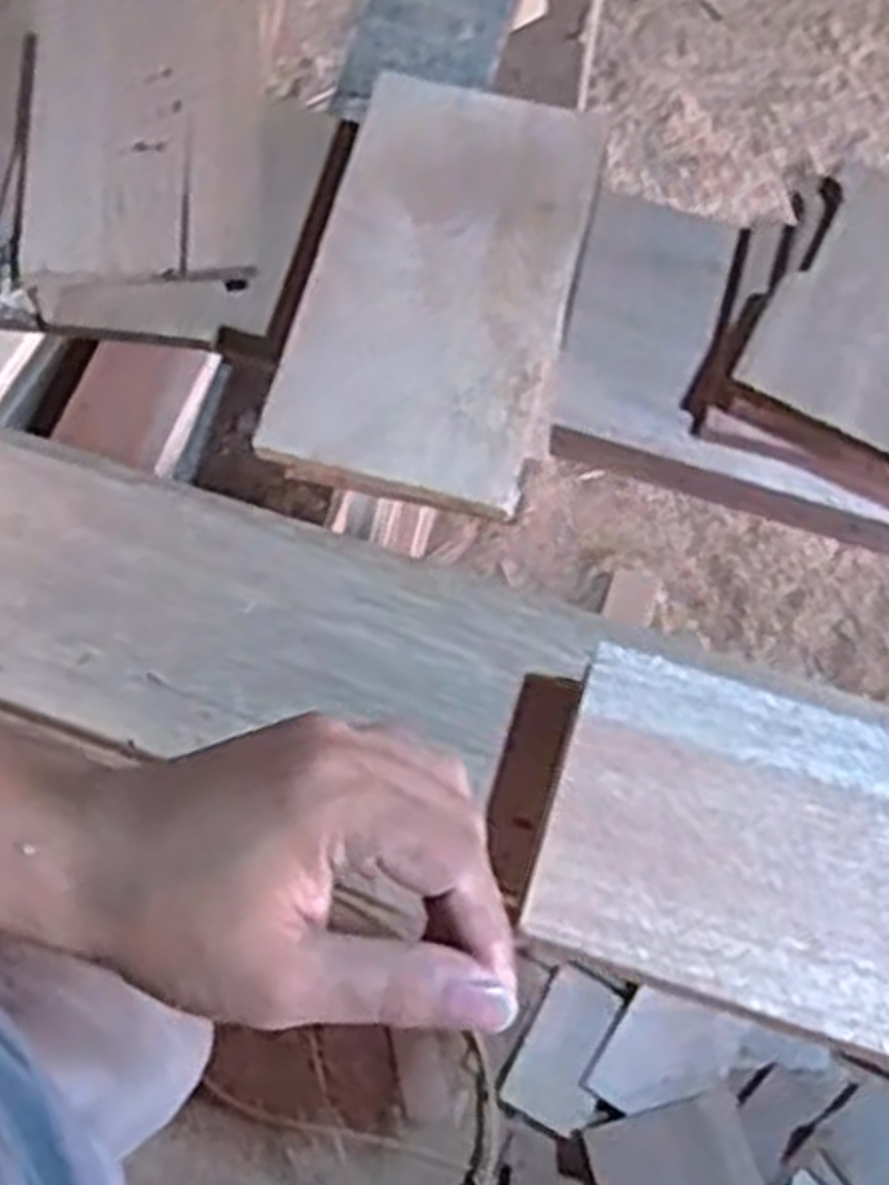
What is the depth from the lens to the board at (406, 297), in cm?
58.5
